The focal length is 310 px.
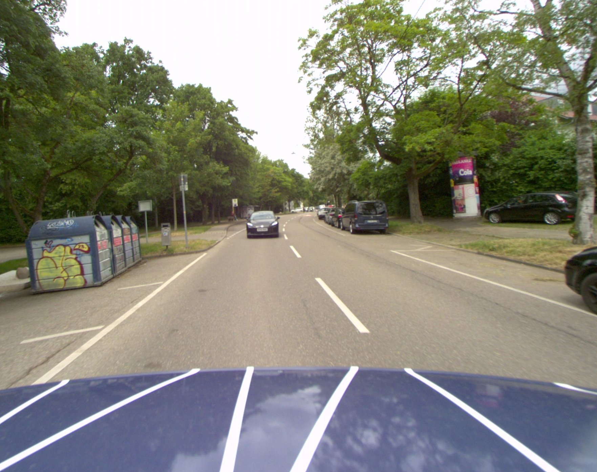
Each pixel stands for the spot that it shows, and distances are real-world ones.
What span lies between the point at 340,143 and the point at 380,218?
467 centimetres

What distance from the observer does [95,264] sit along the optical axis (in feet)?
21.1

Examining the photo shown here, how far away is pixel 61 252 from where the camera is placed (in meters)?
6.20

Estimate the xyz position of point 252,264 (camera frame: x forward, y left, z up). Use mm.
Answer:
(9962, 1559, -908)

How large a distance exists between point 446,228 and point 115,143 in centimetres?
1750

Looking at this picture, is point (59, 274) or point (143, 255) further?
point (143, 255)

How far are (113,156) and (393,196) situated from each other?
78.2 feet

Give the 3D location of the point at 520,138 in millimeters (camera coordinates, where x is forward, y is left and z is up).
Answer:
(21201, -13479, 6135)

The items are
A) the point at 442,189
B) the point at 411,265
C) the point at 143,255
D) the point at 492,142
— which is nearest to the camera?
the point at 411,265

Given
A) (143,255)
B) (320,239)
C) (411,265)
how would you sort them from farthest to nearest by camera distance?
(320,239)
(143,255)
(411,265)

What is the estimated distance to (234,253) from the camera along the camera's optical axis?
39.7 ft

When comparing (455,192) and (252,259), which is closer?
(252,259)

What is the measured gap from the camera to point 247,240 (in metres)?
17.1

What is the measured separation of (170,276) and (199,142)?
15515 mm

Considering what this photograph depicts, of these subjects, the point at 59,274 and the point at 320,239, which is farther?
the point at 320,239

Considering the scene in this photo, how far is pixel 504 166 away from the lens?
838 inches

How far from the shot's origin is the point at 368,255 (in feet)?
38.0

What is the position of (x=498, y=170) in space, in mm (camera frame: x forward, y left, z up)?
(21404, -12281, 4232)

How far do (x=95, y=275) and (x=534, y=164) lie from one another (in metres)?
22.8

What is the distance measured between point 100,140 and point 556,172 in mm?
23446

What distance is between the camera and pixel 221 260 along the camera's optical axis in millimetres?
10417

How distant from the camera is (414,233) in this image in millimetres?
17042

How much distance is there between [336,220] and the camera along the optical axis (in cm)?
2394
